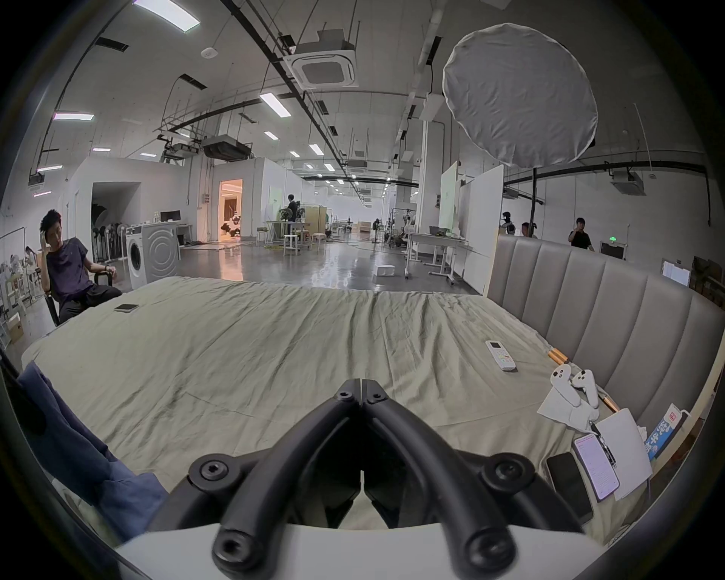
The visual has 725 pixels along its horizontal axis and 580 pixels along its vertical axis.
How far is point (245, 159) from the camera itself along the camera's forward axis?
5.79 m

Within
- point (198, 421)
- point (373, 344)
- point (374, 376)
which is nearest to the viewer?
point (198, 421)

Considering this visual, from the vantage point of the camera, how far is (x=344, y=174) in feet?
22.79

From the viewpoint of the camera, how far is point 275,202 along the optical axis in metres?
6.82

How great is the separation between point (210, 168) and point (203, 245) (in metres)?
2.90

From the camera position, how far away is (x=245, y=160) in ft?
18.96

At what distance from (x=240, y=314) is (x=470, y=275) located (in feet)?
10.42

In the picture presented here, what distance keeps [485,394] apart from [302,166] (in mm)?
8468

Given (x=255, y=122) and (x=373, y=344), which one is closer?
(x=373, y=344)

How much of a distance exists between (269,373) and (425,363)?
1.187ft

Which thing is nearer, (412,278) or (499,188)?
(499,188)

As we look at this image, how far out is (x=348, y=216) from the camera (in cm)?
697.9

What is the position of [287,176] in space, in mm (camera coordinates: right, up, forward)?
(-2742, 4153, 6807)

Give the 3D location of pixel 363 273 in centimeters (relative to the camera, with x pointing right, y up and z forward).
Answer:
(1.6, 26.5, 350.0)

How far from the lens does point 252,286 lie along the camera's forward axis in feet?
3.15

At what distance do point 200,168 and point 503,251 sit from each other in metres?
8.45

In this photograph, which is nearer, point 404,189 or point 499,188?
point 499,188

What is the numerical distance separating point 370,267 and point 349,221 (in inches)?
133.38

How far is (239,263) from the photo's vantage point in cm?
379.1

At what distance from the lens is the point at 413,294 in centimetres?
100.6

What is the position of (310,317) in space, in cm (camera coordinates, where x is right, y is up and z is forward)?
(-17.5, -9.1, 70.0)

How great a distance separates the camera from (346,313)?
755 mm

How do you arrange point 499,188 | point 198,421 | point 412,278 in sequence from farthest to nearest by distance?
point 412,278 > point 499,188 > point 198,421
